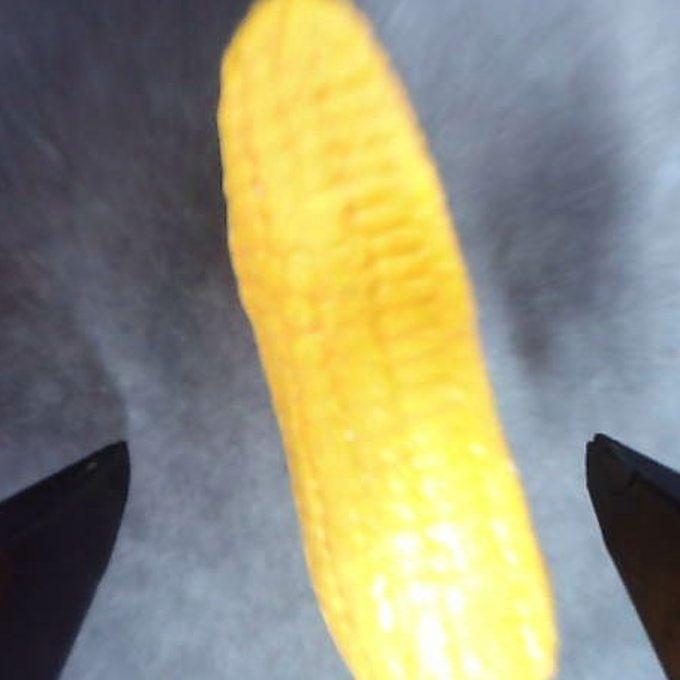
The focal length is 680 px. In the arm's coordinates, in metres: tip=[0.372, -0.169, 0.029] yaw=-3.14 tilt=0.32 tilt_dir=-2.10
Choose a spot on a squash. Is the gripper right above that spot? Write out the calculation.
Squash: pixel (372, 367)
Spot straight below the gripper: (360, 460)
Offset right in the image ≈ -0.002 m
Offset up in the image ≈ 0.021 m
Image right, in the arm's axes = (cos(yaw), sin(yaw)) = (cos(-3.14), sin(-3.14)) = (-1.000, -0.002)
Image up, in the arm's axes = (-sin(yaw), cos(yaw)) = (0.002, -1.000)
Move = offset right × image right + offset up × image up = -0.002 × (-1.000, -0.002) + 0.021 × (0.002, -1.000) = (0.002, -0.021) m
Target = tip + move = (0.372, -0.169) + (0.002, -0.021) = (0.374, -0.190) m
Length of the move = √(0.002² + (-0.021)²) = 0.021 m
Lined up (within 0.02 m)? 0.021 ≥ 0.02, so no
